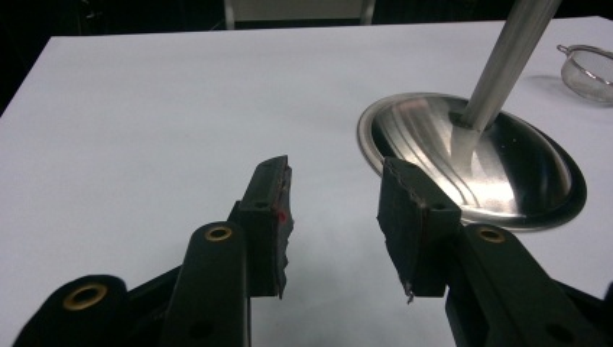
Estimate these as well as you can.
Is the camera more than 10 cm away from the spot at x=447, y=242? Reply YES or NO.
NO

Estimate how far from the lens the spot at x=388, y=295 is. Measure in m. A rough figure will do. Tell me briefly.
From the viewpoint of this photo, the spot at x=388, y=295 is 0.13 m away.

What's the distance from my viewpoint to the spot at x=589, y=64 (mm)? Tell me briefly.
The spot at x=589, y=64 appears at a camera distance of 287 mm.

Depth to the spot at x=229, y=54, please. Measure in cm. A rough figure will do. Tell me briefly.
Measured from the camera, the spot at x=229, y=54 is 31 cm away.

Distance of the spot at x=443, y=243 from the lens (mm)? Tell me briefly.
The spot at x=443, y=243 sits 74 mm from the camera.

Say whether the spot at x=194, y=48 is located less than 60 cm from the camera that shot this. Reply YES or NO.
YES

